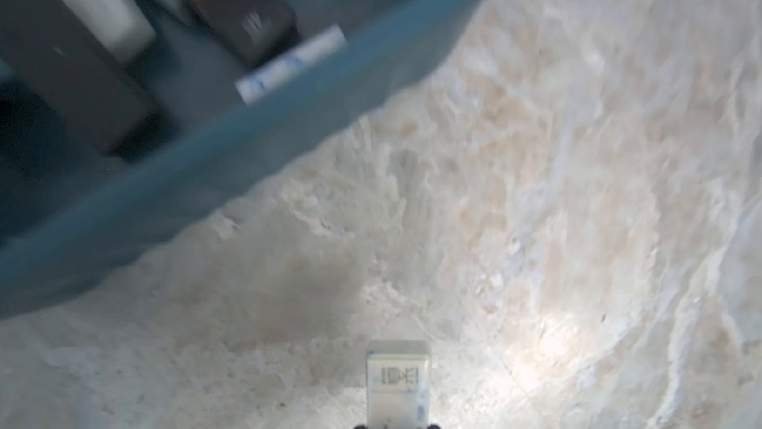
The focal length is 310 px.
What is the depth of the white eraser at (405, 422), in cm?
8.1
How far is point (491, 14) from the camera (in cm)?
13.4
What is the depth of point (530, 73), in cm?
13.7
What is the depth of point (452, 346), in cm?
13.8
